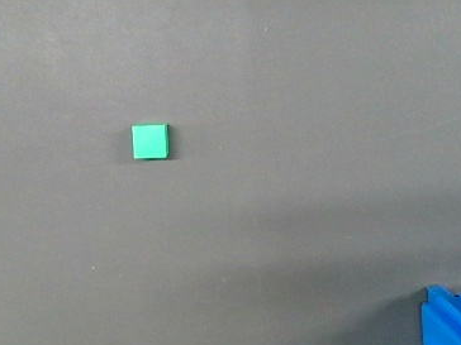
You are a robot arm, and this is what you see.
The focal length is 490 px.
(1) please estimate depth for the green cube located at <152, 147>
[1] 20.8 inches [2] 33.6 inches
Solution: 1
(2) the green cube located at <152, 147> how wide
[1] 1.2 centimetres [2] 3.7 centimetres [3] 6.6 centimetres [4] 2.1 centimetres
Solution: 2
